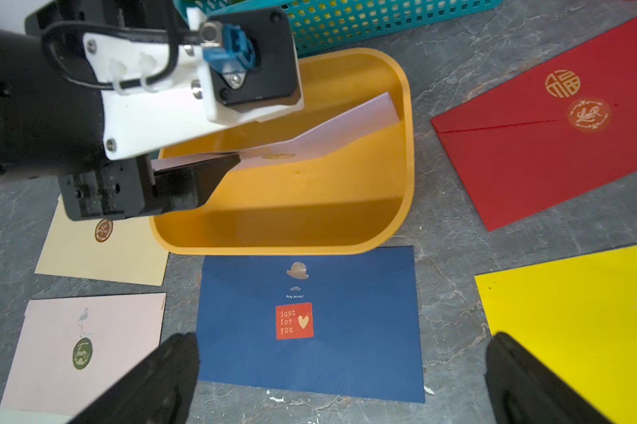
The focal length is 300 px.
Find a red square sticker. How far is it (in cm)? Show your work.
Position in the image: (293, 315)
Edges: (276, 322), (312, 319)
Apparent size = sqrt((312 - 276)**2 + (322 - 319)**2) = 36 px
Actual size ~ 3.5 cm
Depth = focal length * actual size / apparent size = 300 * 3.5 / 36 = 29.2 cm
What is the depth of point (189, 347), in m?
0.090
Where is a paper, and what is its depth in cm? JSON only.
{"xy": [356, 356], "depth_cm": 25.3}
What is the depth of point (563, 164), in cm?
24.7
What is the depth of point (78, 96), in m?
0.140
